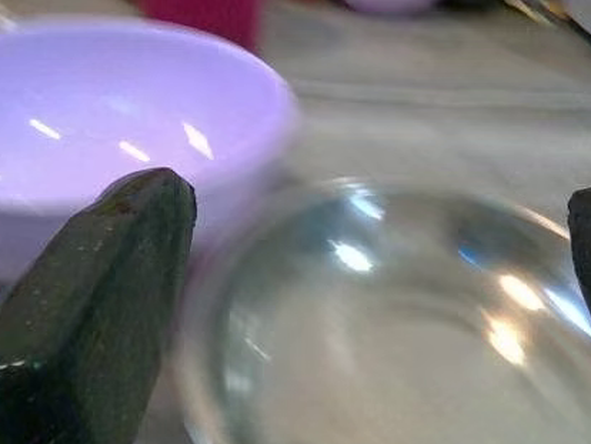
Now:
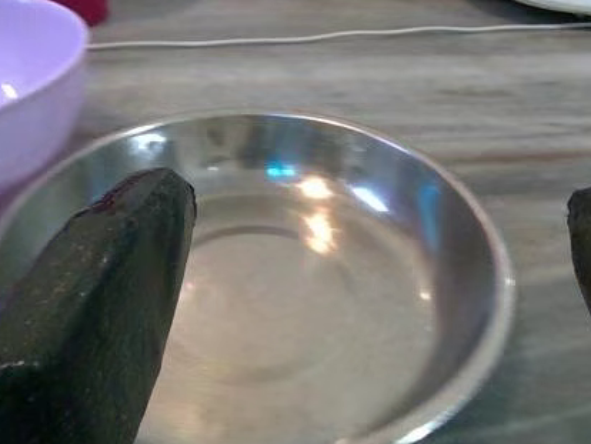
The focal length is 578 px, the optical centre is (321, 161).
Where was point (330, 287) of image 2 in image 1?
[527, 404]
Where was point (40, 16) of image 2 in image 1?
[239, 68]
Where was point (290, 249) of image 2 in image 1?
[479, 350]
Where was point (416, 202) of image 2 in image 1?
out of view
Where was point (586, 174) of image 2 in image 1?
out of view
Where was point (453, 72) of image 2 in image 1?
out of view
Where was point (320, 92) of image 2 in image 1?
[478, 163]
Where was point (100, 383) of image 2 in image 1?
on the gripper
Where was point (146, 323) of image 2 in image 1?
on the gripper
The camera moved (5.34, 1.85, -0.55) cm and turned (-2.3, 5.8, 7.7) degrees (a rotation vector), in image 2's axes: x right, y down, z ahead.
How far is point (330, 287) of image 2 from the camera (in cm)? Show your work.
In image 1: (527, 404)
Lens distortion: small
With the camera's turn undone = (527, 404) rotated by (2.3, -5.8, -7.7) degrees = (488, 346)
Disparity in x = 488 - 330 = 158 px
Pixels from centre = 488 - 321 = 167 px
Depth = (focal length * move right - pixels from centre * move ahead) / disparity = (578 * 5.34 - 167 * (-0.55)) / 158 = (3086.52 - (-91.85)) / 158 = 3178.37 / 158 = 20.1 cm
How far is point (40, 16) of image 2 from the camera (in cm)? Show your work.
In image 1: (239, 68)
Lens distortion: small
With the camera's turn undone = (239, 68) rotated by (2.3, -5.8, -7.7) degrees = (164, 58)
Disparity in x = 164 - 40 = 124 px
Pixels from centre = 164 - 321 = -157 px
Depth = (focal length * move right - pixels from centre * move ahead) / disparity = (578 * 5.34 - (-157) * (-0.55)) / 124 = (3086.52 - 86.35) / 124 = 3000.17 / 124 = 24.2 cm
